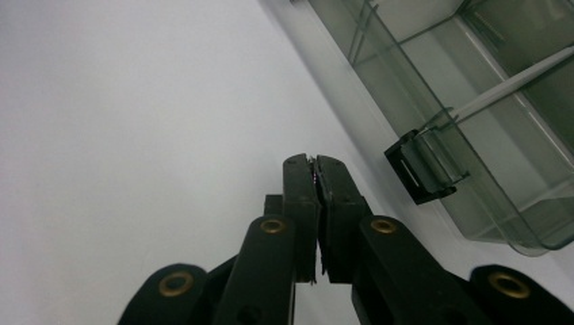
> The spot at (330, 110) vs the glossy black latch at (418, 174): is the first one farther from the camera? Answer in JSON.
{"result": true}
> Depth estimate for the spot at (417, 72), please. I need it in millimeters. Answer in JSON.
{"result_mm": 99}
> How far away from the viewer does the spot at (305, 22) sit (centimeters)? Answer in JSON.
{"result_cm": 15.4}
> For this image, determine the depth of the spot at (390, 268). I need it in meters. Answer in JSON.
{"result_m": 0.054}
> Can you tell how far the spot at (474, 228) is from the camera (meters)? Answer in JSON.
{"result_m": 0.114}
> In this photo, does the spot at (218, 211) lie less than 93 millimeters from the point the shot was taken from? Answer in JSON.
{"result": false}
